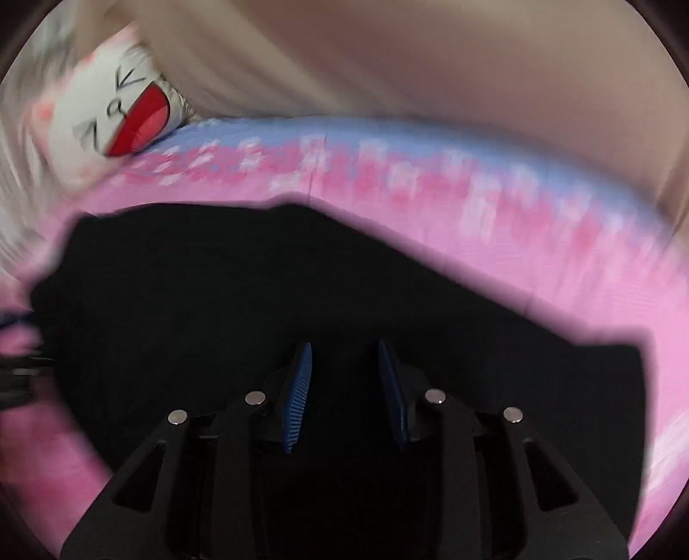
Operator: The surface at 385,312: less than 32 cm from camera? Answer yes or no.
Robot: yes
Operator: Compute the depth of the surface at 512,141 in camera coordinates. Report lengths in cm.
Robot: 24.9 cm
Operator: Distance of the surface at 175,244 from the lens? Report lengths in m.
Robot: 0.197 m
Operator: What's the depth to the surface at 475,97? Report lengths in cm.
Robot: 21.5 cm
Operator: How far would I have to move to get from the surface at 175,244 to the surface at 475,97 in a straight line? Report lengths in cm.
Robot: 34.3 cm
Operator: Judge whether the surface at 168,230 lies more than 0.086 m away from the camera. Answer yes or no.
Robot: yes
